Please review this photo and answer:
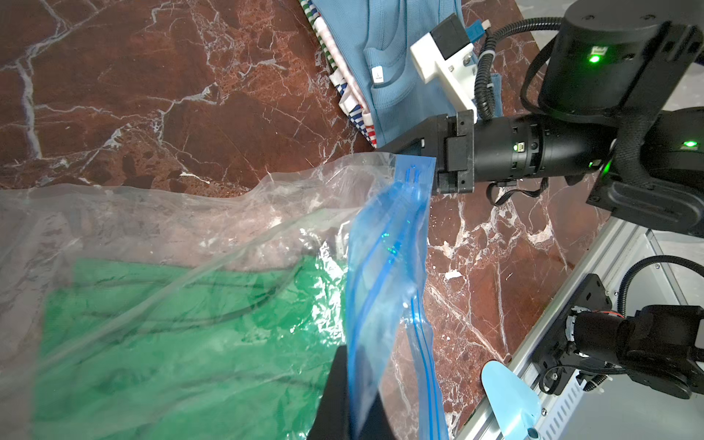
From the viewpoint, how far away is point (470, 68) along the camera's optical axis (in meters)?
0.22

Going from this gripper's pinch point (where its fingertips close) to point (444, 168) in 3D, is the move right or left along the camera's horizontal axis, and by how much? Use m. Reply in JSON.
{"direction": "right", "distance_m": 0.085}

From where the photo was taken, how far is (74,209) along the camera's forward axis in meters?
0.21

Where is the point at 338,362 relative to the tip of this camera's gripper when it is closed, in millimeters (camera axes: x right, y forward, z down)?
(-4, -12, -5)

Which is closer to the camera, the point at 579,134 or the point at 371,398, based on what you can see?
the point at 371,398

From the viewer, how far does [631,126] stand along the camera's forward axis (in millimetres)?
167

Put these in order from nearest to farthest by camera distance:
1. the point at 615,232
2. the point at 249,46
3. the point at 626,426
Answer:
1. the point at 249,46
2. the point at 626,426
3. the point at 615,232

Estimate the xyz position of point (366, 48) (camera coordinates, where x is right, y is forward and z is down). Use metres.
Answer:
(0.019, 0.280, -0.180)

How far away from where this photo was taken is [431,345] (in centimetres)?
31.6

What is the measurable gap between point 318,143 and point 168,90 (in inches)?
6.20

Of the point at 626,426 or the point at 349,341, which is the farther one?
the point at 626,426

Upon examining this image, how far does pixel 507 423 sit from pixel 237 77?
1.718 feet

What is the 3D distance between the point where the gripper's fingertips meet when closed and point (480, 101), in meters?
0.22

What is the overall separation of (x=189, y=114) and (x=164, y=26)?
0.289 ft

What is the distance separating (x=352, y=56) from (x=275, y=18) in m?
0.10

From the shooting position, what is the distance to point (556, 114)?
189mm

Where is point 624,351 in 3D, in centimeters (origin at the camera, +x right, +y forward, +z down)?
(35.7, 32.0, 16.2)

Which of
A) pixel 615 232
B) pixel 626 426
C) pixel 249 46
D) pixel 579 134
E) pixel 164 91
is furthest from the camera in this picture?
pixel 615 232

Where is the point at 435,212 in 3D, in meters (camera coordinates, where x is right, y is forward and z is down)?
(0.119, 0.343, -0.008)

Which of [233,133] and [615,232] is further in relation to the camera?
[615,232]

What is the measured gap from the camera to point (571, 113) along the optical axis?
7.16 inches

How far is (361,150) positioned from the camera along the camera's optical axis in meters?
0.32

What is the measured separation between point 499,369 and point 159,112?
0.51m

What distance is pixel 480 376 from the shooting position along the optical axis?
34.0 centimetres

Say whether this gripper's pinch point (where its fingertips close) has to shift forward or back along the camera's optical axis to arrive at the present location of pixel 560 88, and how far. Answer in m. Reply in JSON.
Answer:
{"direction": "forward", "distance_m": 0.082}

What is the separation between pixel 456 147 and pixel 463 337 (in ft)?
0.83

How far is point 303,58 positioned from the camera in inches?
11.85
